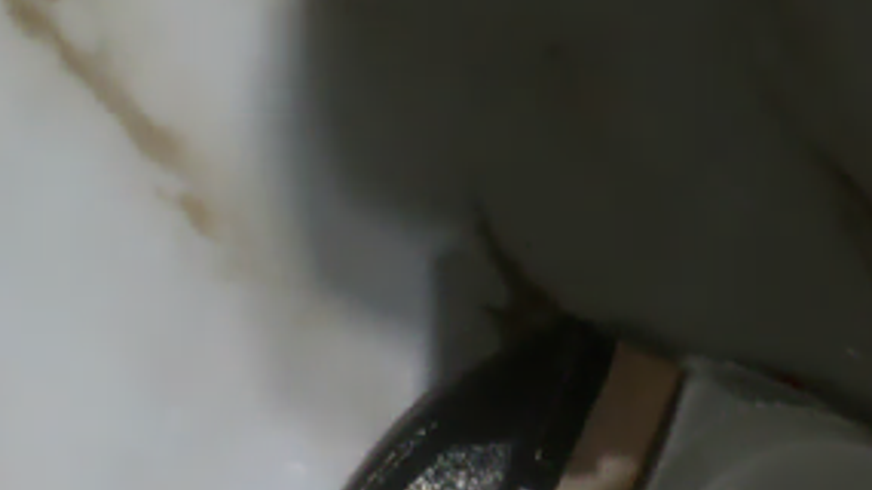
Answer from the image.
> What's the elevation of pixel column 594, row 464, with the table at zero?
about 0.9 inches
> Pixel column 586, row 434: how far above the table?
about 0.9 inches
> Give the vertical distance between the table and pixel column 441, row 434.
about 0.8 inches
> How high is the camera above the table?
about 12.3 inches
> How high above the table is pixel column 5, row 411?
about 0.0 inches
